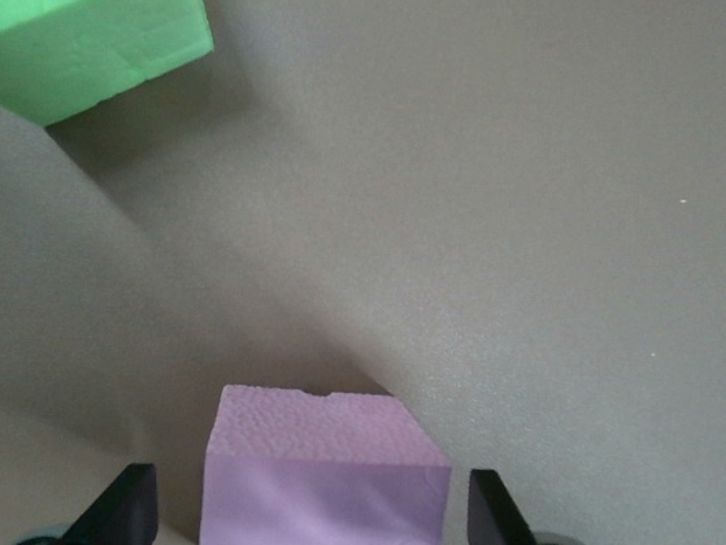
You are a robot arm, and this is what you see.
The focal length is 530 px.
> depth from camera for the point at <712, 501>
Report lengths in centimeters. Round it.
roughly 21 cm
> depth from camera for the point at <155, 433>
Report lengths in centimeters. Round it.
roughly 17 cm
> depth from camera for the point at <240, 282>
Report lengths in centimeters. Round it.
roughly 18 cm
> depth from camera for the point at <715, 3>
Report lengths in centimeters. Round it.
roughly 20 cm
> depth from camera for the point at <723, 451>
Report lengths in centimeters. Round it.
roughly 21 cm
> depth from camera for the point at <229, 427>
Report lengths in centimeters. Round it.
roughly 14 cm
